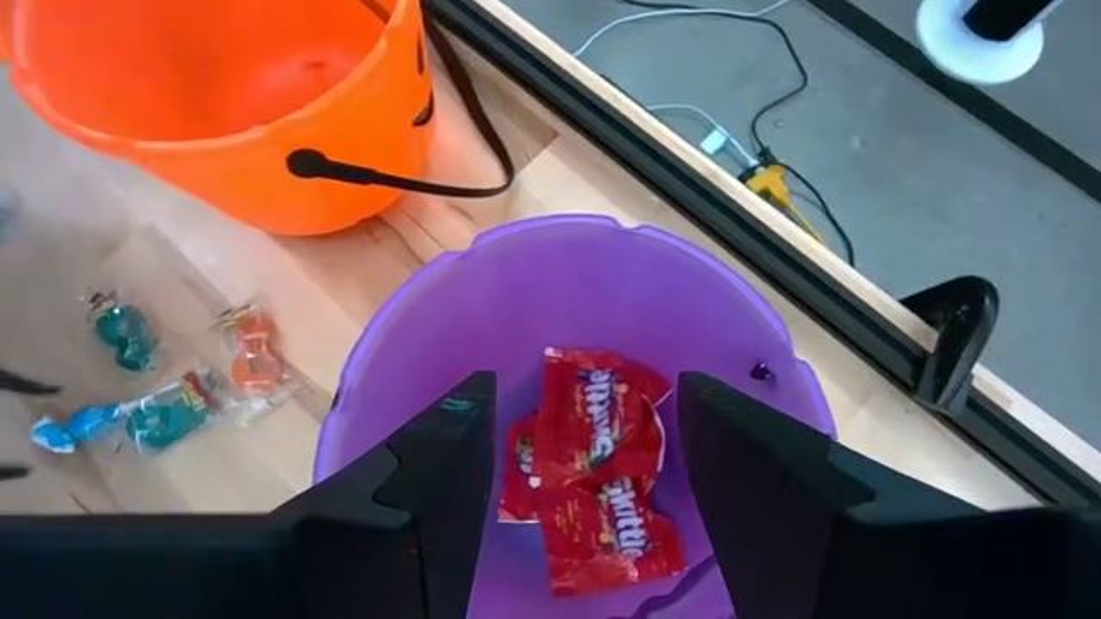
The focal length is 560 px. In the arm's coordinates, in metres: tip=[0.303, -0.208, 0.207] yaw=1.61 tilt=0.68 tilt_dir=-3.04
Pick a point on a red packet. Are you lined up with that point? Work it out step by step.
Red packet: at (597, 427)
Where the gripper would land, going straight down: (587, 453)
Gap right in the picture ≈ 0.005 m
Gap up in the picture ≈ 0.012 m
Picture right, in the arm's axes = (cos(yaw), sin(yaw)) = (cos(1.61), sin(1.61)) = (-0.039, 0.999)
Picture up, in the arm's axes = (-sin(yaw), cos(yaw)) = (-0.999, -0.039)
Move = gap right × picture right + gap up × picture up = 0.005 × (-0.039, 0.999) + 0.012 × (-0.999, -0.039) = (-0.012, 0.005) m
Goal = tip + move = (0.303, -0.208) + (-0.012, 0.005) = (0.291, -0.203) m
Length of the move = √((-0.012)² + 0.005²) = 0.013 m
Lined up (within 0.02 m)? 0.013 < 0.02, so yes
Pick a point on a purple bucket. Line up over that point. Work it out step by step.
Purple bucket: at (572, 281)
Where the gripper would land, going straight down: (587, 453)
Gap right in the picture ≈ -0.006 m
Gap up in the picture ≈ 0.068 m
Picture right, in the arm's axes = (cos(yaw), sin(yaw)) = (cos(1.61), sin(1.61)) = (-0.039, 0.999)
Picture up, in the arm's axes = (-sin(yaw), cos(yaw)) = (-0.999, -0.039)
Move = gap right × picture right + gap up × picture up = -0.006 × (-0.039, 0.999) + 0.068 × (-0.999, -0.039) = (-0.068, -0.009) m
Goal = tip + move = (0.303, -0.208) + (-0.068, -0.009) = (0.235, -0.217) m
Length of the move = √((-0.068)² + (-0.009)²) = 0.069 m
Lined up before the move (within 0.02 m)? 0.069 ≥ 0.02, so no
